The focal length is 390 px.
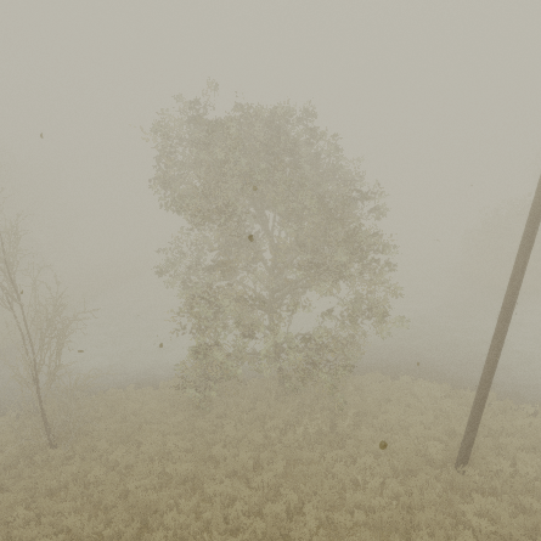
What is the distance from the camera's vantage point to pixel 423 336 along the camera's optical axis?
845 inches

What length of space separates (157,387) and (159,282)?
29100mm

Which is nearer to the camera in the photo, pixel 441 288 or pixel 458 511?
pixel 458 511

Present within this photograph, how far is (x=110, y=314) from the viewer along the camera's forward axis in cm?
3275

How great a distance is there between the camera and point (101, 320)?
31.0m

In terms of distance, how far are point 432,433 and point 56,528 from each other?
1091 cm

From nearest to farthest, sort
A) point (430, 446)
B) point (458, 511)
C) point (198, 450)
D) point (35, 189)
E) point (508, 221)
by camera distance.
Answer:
point (458, 511), point (430, 446), point (198, 450), point (508, 221), point (35, 189)

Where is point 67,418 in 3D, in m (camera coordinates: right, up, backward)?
(-6.71, -4.91, -12.88)

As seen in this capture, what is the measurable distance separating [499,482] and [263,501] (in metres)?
6.11

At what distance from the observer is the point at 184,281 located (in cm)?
1702

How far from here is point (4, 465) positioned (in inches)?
503

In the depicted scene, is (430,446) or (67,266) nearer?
(430,446)

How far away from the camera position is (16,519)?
1032 cm

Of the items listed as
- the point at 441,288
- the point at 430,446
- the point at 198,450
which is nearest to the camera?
the point at 430,446

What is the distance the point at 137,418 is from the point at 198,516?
5403mm

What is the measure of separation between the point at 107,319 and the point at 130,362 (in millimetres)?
11147

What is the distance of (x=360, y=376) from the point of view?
54.6ft

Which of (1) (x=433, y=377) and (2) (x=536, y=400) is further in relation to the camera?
(1) (x=433, y=377)

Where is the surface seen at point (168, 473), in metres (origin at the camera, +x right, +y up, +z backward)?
(-3.15, -6.27, -12.02)
